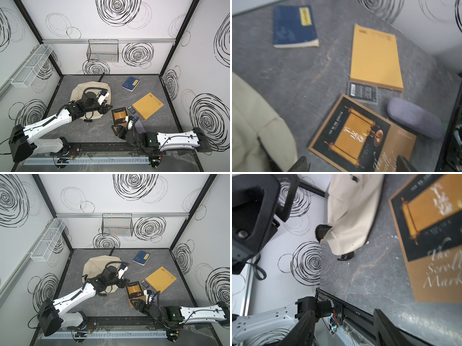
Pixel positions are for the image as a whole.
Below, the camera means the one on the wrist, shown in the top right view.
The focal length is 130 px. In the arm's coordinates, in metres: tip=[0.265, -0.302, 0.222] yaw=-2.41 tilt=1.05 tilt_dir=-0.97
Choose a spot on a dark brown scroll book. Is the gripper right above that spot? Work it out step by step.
Dark brown scroll book: pixel (361, 140)
Going straight down, the gripper lands at: (329, 170)
Gap right in the image ≈ 0.066 m
Gap up in the image ≈ 0.055 m
Image right, in the arm's axes = (cos(yaw), sin(yaw)) = (cos(-2.41), sin(-2.41)) = (-0.744, -0.668)
Image up, in the arm's axes = (-sin(yaw), cos(yaw)) = (0.668, -0.744)
Move = gap right × image right + gap up × image up = 0.066 × (-0.744, -0.668) + 0.055 × (0.668, -0.744) = (-0.012, -0.085) m
Target = tip + move = (0.265, -0.302) + (-0.012, -0.085) = (0.253, -0.387) m
Length of the move = √((-0.012)² + (-0.085)²) = 0.086 m
Lined up (within 0.02 m)? 0.086 ≥ 0.02, so no
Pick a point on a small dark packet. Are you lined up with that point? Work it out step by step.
Small dark packet: pixel (363, 91)
Going straight down, the gripper lands at: (329, 170)
Gap right in the image ≈ 0.078 m
Gap up in the image ≈ 0.180 m
Image right, in the arm's axes = (cos(yaw), sin(yaw)) = (cos(-2.41), sin(-2.41)) = (-0.744, -0.668)
Image up, in the arm's axes = (-sin(yaw), cos(yaw)) = (0.668, -0.744)
Move = gap right × image right + gap up × image up = 0.078 × (-0.744, -0.668) + 0.180 × (0.668, -0.744) = (0.062, -0.186) m
Target = tip + move = (0.265, -0.302) + (0.062, -0.186) = (0.327, -0.488) m
Length of the move = √(0.062² + (-0.186)²) = 0.196 m
Lined up (within 0.02 m)? 0.196 ≥ 0.02, so no
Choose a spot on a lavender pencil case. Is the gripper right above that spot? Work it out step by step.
Lavender pencil case: pixel (415, 117)
Going straight down, the gripper lands at: (329, 170)
Gap right in the image ≈ 0.208 m
Gap up in the image ≈ 0.109 m
Image right, in the arm's axes = (cos(yaw), sin(yaw)) = (cos(-2.41), sin(-2.41)) = (-0.744, -0.668)
Image up, in the arm's axes = (-sin(yaw), cos(yaw)) = (0.668, -0.744)
Move = gap right × image right + gap up × image up = 0.208 × (-0.744, -0.668) + 0.109 × (0.668, -0.744) = (-0.082, -0.220) m
Target = tip + move = (0.265, -0.302) + (-0.082, -0.220) = (0.183, -0.522) m
Length of the move = √((-0.082)² + (-0.220)²) = 0.235 m
Lined up (within 0.02 m)? 0.235 ≥ 0.02, so no
